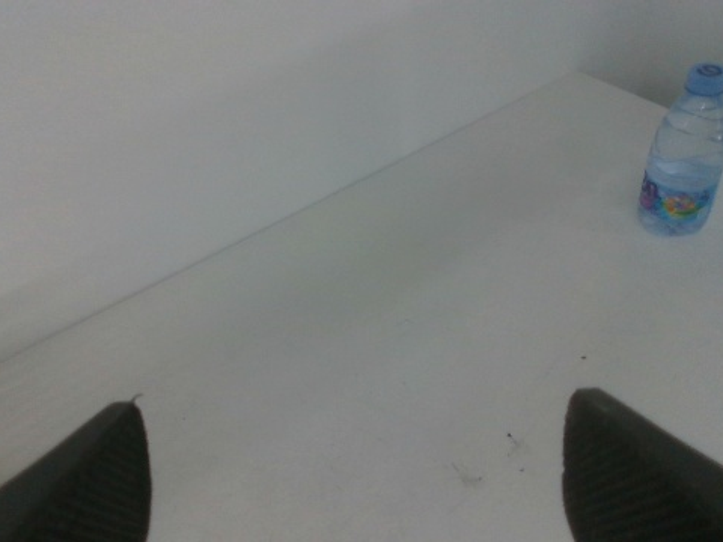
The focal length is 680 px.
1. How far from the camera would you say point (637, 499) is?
9.6 centimeters
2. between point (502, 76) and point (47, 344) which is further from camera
Point (502, 76)
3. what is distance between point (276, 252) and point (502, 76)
36.0 centimeters
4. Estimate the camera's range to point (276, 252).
73.0 centimeters
